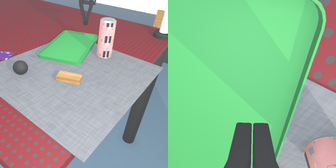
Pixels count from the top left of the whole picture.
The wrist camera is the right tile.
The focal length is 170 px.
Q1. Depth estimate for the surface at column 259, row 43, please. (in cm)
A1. It's 14 centimeters away.

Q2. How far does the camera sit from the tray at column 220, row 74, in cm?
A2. Roughly 15 centimeters from the viewpoint.

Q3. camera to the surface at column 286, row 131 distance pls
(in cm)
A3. The camera is 18 centimeters from the surface at column 286, row 131.

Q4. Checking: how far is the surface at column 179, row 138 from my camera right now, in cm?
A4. Close to 20 centimeters.

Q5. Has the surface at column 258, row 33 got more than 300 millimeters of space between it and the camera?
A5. No.

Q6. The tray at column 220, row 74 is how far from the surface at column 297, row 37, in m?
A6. 0.07 meters or so.

